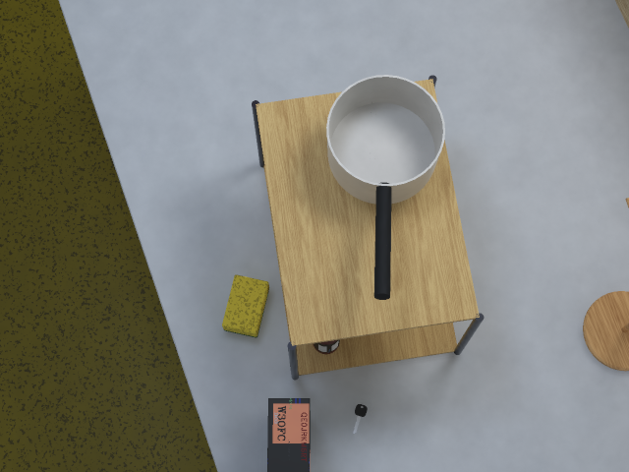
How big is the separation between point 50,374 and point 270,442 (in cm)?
112.3

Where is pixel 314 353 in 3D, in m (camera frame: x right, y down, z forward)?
(0.001, 0.196, 1.942)

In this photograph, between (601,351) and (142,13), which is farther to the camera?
(142,13)

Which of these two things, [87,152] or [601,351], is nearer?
[601,351]

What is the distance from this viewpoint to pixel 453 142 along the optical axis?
205.4 centimetres

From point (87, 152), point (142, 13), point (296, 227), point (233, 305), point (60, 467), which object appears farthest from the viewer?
point (87, 152)

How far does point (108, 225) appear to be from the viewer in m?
2.787

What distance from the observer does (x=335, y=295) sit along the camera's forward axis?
169.8 centimetres

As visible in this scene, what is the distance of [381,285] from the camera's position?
1.575 meters

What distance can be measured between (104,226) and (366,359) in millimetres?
1056

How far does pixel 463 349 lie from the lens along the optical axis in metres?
1.911

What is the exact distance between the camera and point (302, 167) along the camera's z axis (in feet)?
5.748

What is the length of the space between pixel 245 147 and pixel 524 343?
589mm

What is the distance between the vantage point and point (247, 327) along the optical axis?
1924 millimetres

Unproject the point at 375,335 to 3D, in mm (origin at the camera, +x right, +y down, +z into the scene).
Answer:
(103, 167, 1950)

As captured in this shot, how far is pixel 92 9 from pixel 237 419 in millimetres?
795

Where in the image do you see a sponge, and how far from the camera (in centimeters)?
[246,306], 193.4 centimeters

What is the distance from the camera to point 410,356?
194.0 centimetres
